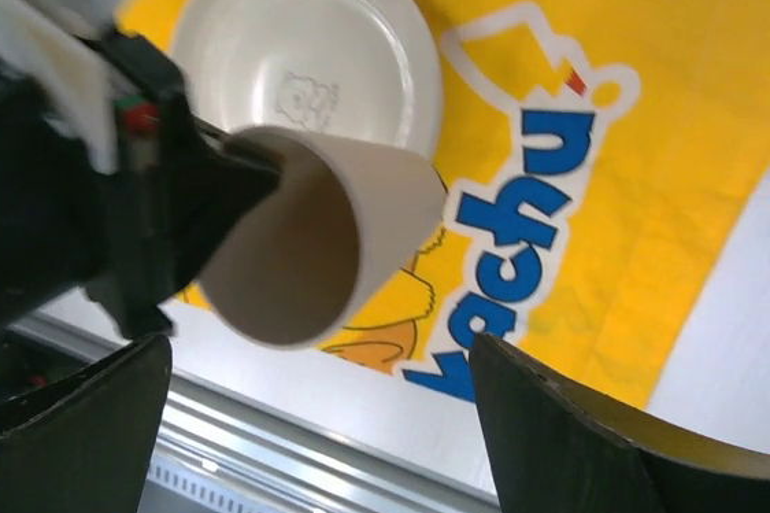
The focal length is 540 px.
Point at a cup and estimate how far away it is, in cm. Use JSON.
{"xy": [271, 301], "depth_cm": 23.9}
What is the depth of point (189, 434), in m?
0.543
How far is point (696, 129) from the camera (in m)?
0.310
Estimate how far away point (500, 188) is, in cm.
35.9
